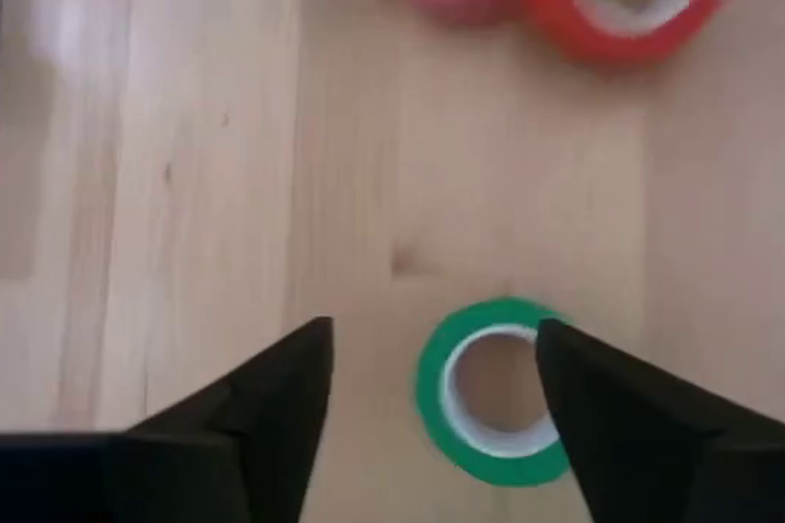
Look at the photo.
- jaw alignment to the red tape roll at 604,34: Right 5.7 cm, up 7.2 cm.
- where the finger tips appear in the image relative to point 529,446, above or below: Above.
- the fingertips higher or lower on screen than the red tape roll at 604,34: Lower.
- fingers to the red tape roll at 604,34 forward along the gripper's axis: 7.3 cm.
